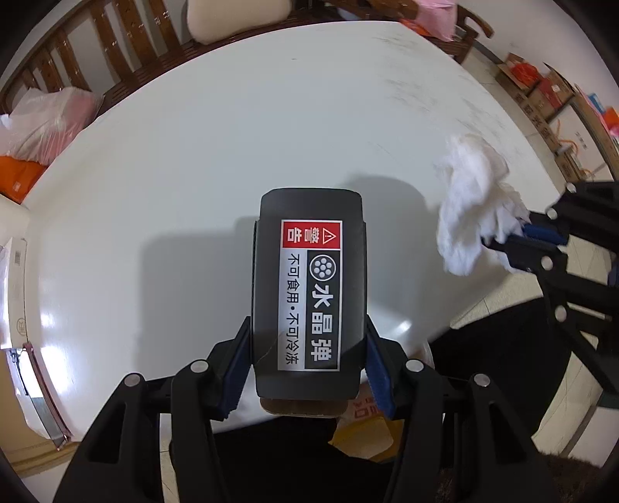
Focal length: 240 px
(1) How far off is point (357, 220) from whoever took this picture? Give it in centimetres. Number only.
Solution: 10.1
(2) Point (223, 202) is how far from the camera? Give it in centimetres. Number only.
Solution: 18.8
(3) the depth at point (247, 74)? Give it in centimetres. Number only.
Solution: 22.6
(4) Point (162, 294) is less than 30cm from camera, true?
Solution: yes
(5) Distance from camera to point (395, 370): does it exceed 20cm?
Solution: no
